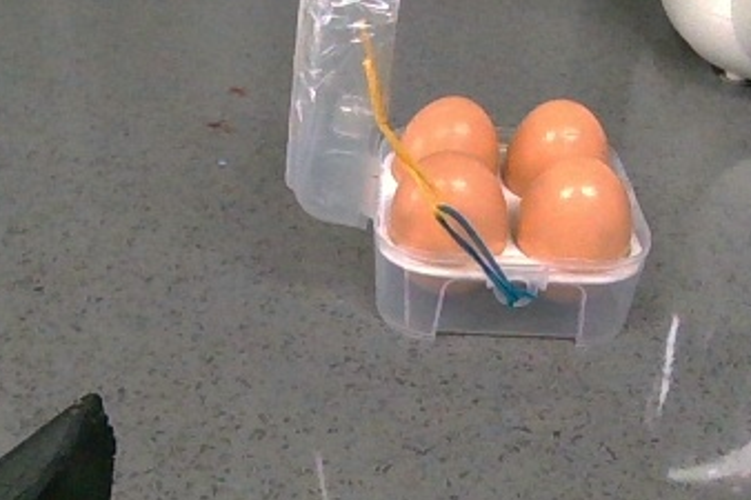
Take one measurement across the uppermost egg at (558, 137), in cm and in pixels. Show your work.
Actual size ≈ 4.0 cm
Edges: (507, 159), (599, 120)
Size in pixels = √((599 − 507)² + (159 − 120)²) = 100 px
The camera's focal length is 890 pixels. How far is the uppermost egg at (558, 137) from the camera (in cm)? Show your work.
Depth = focal length × actual size / size in pixels = 890 × 4.0 / 100 = 35.6 cm
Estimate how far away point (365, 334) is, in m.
0.33
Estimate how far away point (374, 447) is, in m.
0.28
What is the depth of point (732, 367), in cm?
32.4
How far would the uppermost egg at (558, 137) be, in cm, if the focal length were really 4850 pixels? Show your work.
Depth = focal length × actual size / size in pixels = 4850 × 4.0 / 100 = 194.0 cm
